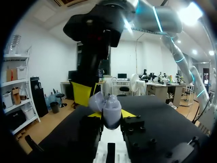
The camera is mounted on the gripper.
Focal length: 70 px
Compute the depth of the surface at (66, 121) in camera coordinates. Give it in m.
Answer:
0.263 m
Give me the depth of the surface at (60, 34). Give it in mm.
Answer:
1592 mm
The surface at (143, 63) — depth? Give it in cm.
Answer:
260.2 cm
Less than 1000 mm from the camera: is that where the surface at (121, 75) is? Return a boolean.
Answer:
false
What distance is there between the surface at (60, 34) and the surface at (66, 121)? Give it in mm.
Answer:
2798 mm
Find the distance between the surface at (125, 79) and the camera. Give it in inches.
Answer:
99.1 in
